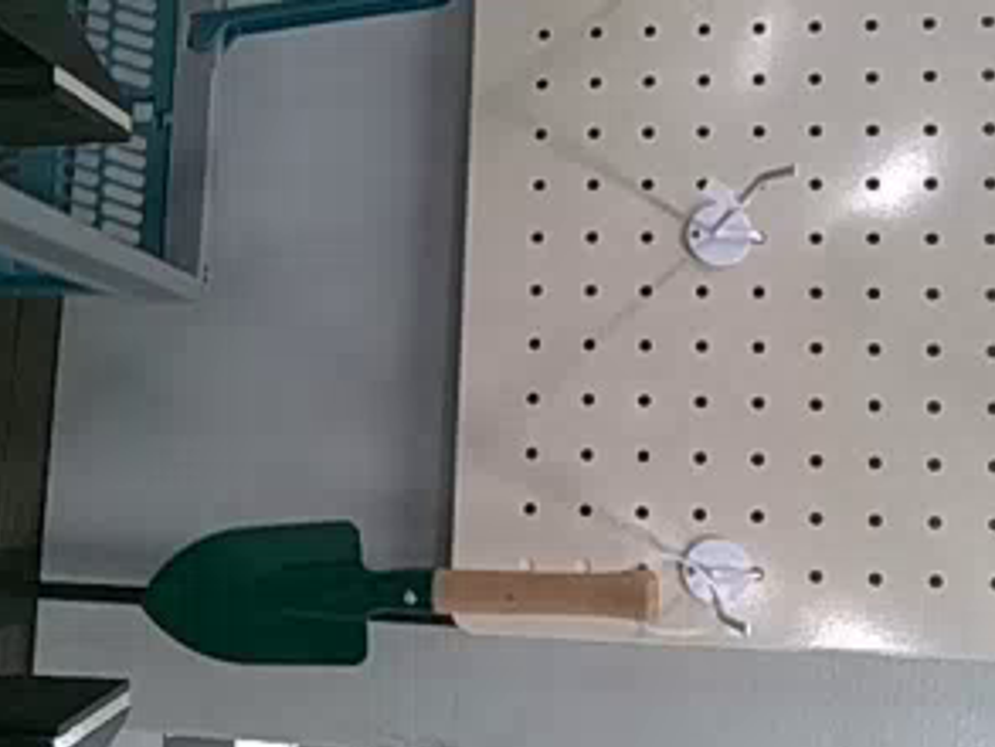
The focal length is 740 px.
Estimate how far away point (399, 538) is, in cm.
42.0
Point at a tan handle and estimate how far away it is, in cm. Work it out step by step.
Location: (619, 595)
Edge pixels: (436, 595), (657, 595)
Size in the image = 657 − 436 = 221 px
True size ≈ 8.6 cm
Distance = focal length × true size / size in the image = 740 × 8.6 / 221 = 28.8 cm
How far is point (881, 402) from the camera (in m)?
0.371
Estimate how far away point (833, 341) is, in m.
0.376
